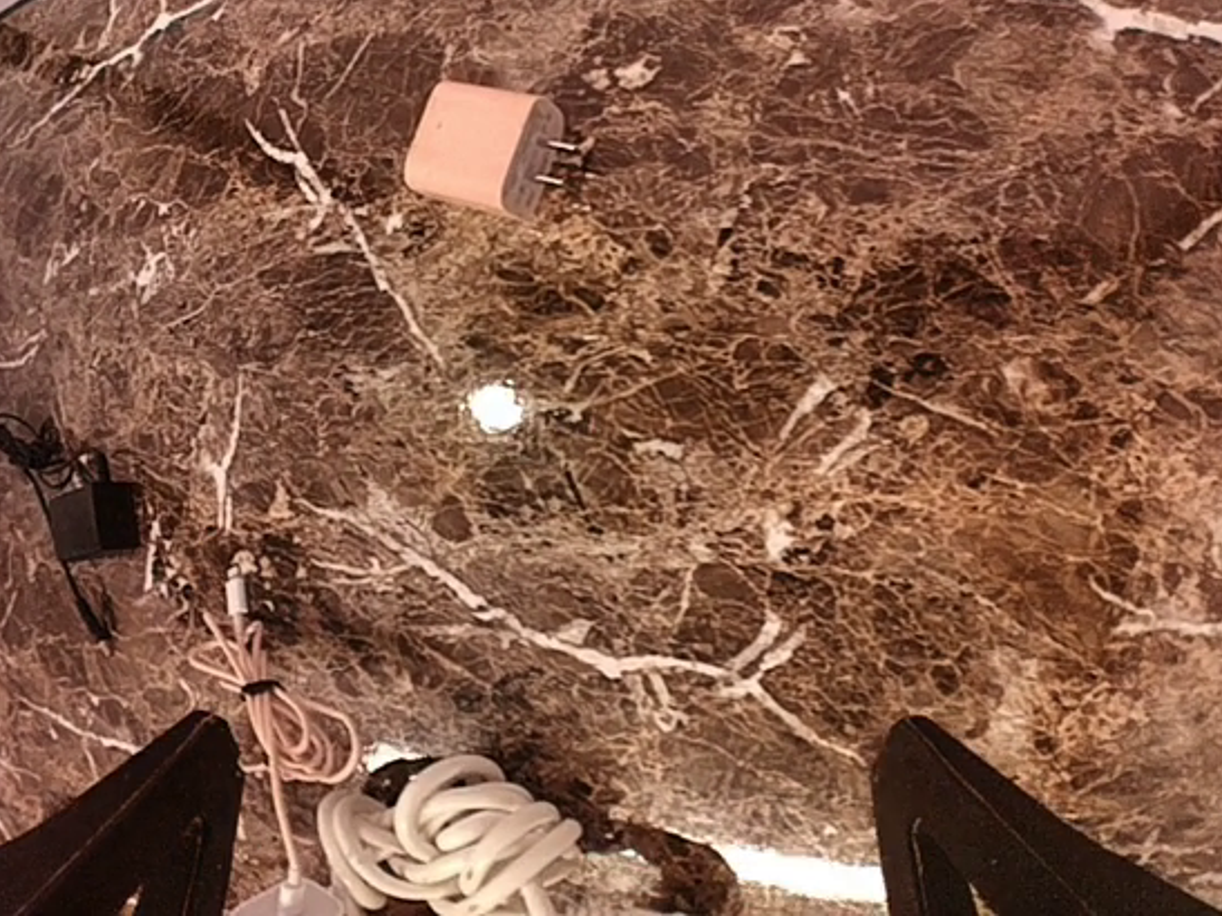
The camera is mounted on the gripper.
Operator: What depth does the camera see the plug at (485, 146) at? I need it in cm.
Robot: about 24.6 centimeters
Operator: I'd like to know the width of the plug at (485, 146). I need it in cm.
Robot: about 4.9 centimeters
